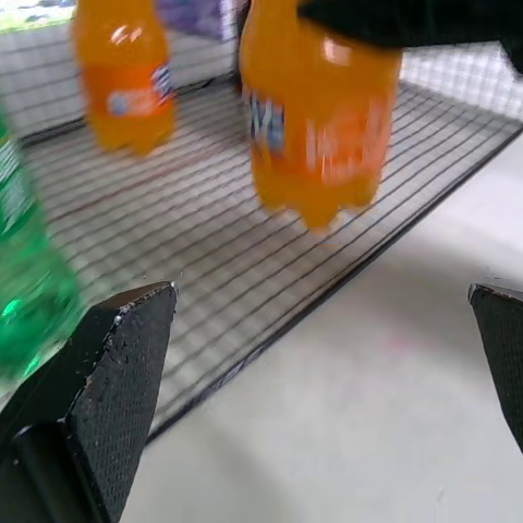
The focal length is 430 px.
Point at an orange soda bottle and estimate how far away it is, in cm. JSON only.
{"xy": [122, 49], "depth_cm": 26.9}
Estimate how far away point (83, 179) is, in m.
0.297
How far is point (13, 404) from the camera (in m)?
0.059
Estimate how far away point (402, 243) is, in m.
0.252
